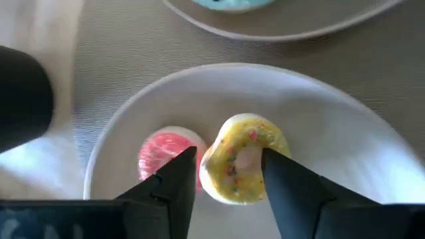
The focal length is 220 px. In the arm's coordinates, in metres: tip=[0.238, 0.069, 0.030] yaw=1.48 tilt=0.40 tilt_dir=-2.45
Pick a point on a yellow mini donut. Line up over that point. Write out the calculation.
Yellow mini donut: at (244, 166)
Spot straight below the gripper: (233, 158)
Error right in the image ≈ 0.006 m
Error up in the image ≈ -0.002 m
Image right, in the arm's axes = (cos(yaw), sin(yaw)) = (cos(1.48), sin(1.48)) = (0.091, 0.996)
Image up, in the arm's axes = (-sin(yaw), cos(yaw)) = (-0.996, 0.091)
Move = error right × image right + error up × image up = 0.006 × (0.091, 0.996) + (-0.002) × (-0.996, 0.091) = (0.003, 0.006) m
Target = tip + move = (0.238, 0.069) + (0.003, 0.006) = (0.241, 0.075) m
Distance to move = √(0.003² + 0.006²) = 0.007 m
Lined up already (within 0.02 m)? 0.007 < 0.02, so yes
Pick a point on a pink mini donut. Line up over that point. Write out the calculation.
Pink mini donut: at (166, 151)
Spot straight below the gripper: (233, 158)
Error right in the image ≈ -0.041 m
Error up in the image ≈ 0.000 m
Image right, in the arm's axes = (cos(yaw), sin(yaw)) = (cos(1.48), sin(1.48)) = (0.091, 0.996)
Image up, in the arm's axes = (-sin(yaw), cos(yaw)) = (-0.996, 0.091)
Move = error right × image right + error up × image up = -0.041 × (0.091, 0.996) + 0.000 × (-0.996, 0.091) = (-0.004, -0.041) m
Target = tip + move = (0.238, 0.069) + (-0.004, -0.041) = (0.234, 0.028) m
Distance to move = √((-0.004)² + (-0.041)²) = 0.041 m
Lined up already (within 0.02 m)? 0.041 ≥ 0.02, so no
